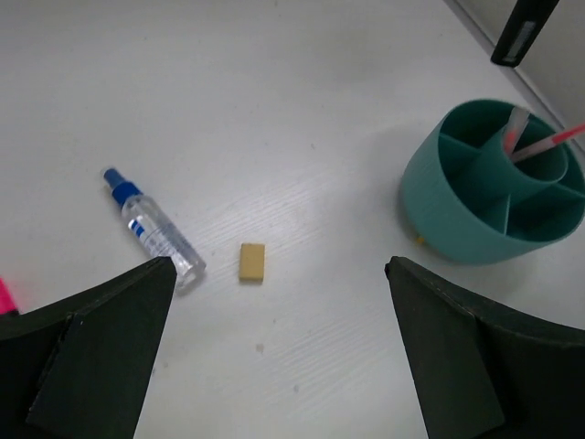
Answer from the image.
Question: To push the teal cup toward the tan eraser, which side of the teal cup does my hand go on, right or left, from the camera's view?
Answer: right

Question: For the teal cup to switch to the other side of the gripper, must it move left or right in the camera's view?
Answer: left

